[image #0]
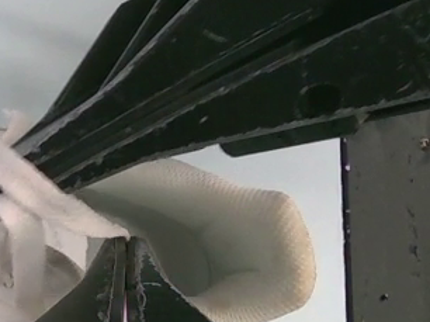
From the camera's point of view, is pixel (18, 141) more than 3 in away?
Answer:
Yes
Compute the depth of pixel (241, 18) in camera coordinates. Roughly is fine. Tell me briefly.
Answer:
5 in or so.
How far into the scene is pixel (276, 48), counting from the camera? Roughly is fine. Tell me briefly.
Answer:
Looks like 5 in.
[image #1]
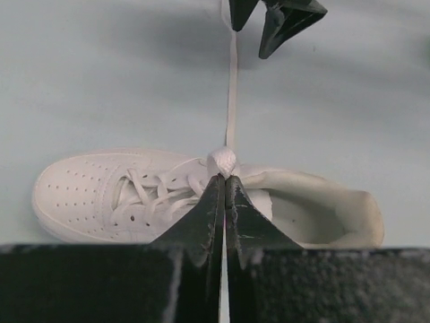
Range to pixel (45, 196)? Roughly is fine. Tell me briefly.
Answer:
The depth is 11 in.
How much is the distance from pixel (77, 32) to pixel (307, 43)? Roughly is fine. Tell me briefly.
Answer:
The distance is about 11 in.
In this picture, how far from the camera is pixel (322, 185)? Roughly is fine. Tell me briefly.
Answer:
11 in.
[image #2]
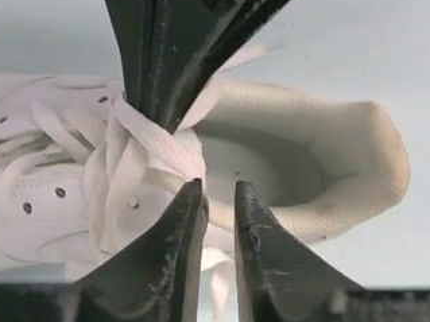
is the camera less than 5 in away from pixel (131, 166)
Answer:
No
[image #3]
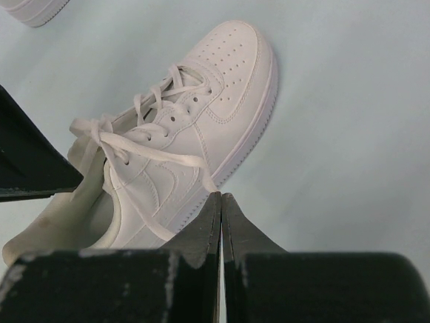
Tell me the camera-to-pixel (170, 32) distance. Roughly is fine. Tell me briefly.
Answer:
I'd estimate 14 in.
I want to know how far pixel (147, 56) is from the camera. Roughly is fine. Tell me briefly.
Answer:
The camera is 14 in from pixel (147, 56).
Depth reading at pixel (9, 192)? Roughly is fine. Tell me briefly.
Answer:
Pixel (9, 192) sits about 7 in away.
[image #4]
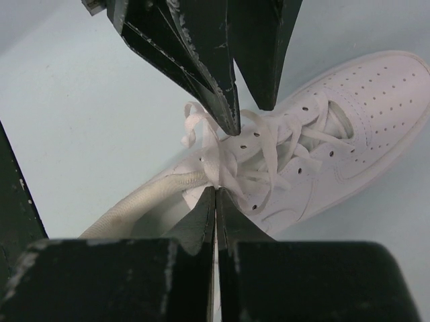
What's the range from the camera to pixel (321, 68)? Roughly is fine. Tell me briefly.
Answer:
It's about 10 in away.
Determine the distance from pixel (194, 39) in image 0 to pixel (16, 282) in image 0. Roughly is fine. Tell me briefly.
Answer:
Estimated: 3 in.
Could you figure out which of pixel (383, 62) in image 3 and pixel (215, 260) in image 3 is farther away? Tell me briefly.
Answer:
Pixel (383, 62) in image 3 is the more distant one.
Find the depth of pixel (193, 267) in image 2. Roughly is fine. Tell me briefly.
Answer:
Pixel (193, 267) in image 2 sits about 4 in away.
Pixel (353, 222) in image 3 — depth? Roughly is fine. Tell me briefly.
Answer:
Looks like 9 in.
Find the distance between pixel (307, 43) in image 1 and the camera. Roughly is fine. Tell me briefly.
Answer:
About 17 in from the camera.
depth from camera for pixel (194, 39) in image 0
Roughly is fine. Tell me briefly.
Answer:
5 in or so.
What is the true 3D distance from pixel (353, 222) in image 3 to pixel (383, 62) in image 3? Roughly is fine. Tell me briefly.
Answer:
About 6 in apart.
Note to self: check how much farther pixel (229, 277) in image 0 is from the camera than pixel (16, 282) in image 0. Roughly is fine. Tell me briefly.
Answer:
3 in more distance.
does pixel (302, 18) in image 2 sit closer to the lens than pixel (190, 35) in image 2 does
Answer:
No
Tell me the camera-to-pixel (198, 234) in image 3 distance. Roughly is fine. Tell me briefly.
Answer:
The camera is 4 in from pixel (198, 234) in image 3.
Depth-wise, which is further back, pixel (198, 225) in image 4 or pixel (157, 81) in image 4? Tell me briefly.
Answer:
Looks like pixel (157, 81) in image 4.
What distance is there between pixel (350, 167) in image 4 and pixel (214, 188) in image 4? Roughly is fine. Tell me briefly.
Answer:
Roughly 4 in.
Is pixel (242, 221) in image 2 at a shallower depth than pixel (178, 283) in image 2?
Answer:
No
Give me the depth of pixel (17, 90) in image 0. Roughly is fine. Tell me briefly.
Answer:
The depth is 11 in.
